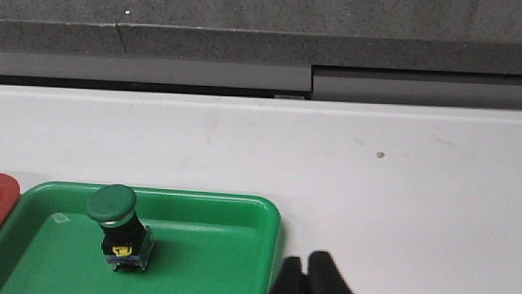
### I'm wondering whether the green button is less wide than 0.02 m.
no

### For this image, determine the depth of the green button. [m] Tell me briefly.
0.376 m or so.

